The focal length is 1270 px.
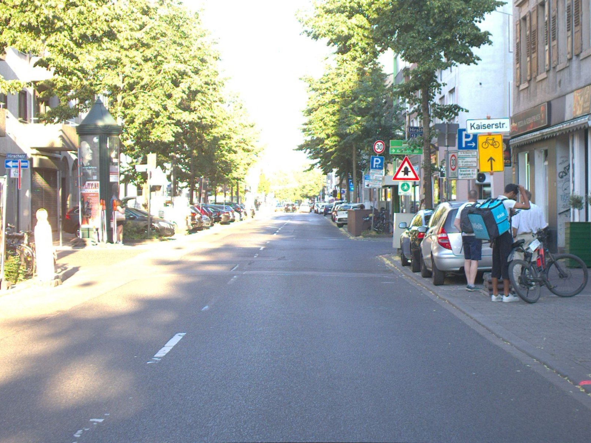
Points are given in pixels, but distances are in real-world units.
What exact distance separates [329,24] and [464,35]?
3.46 m

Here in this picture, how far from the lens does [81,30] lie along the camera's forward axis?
25.2 meters

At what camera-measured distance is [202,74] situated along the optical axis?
160ft

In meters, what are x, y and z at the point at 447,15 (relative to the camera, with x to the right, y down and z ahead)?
(3.94, -5.30, 32.72)

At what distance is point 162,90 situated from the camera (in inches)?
1991

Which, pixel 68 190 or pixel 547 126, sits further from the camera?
pixel 68 190

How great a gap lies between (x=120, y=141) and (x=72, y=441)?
130 ft

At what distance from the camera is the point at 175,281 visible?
83.1ft

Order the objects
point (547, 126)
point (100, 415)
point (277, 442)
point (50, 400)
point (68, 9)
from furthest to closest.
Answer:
point (547, 126) > point (68, 9) > point (50, 400) > point (100, 415) > point (277, 442)

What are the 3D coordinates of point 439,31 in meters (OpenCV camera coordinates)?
(3.73, -4.89, 32.79)

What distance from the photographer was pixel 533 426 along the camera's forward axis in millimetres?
8762

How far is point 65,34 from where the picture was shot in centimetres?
2452

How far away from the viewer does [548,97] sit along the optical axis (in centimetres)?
3688

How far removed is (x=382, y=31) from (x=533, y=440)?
84.2ft

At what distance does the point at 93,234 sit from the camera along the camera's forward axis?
144 ft

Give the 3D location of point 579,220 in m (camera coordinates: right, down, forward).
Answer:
(7.62, -0.03, 33.90)

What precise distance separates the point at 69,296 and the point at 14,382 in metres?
10.7

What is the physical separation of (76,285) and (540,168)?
1953 cm

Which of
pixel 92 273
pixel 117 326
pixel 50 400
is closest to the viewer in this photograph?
pixel 50 400

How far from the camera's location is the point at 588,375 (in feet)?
37.0

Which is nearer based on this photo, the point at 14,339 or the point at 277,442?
the point at 277,442

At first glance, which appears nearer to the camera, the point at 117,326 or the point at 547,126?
the point at 117,326

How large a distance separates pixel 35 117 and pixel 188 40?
10.5 meters
